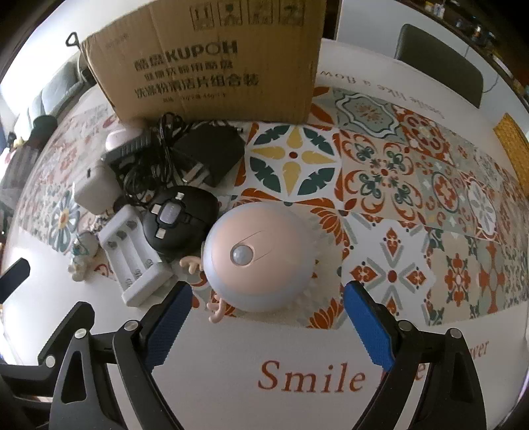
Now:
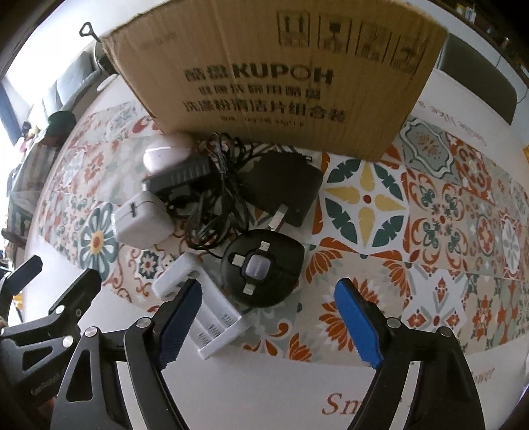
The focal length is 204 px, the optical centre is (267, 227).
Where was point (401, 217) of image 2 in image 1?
[331, 169]
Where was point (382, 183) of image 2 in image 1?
[311, 142]
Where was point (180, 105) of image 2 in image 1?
[133, 93]
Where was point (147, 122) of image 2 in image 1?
[115, 118]
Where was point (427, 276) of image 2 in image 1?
[369, 226]
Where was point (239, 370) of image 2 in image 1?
hidden
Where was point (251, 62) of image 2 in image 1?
[178, 47]
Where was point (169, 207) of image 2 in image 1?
[119, 176]
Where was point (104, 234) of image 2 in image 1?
[69, 210]
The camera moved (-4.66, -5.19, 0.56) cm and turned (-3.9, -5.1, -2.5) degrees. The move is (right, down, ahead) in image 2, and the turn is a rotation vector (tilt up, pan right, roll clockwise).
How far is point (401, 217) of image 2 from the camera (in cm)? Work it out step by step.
Same point in image 1: (331, 169)
Lens distortion: too large to triangulate
Depth by eye ≈ 15.7 cm
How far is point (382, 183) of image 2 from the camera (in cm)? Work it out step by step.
Same point in image 1: (311, 142)
Lens distortion: too large to triangulate
Depth by eye ≈ 16.8 cm
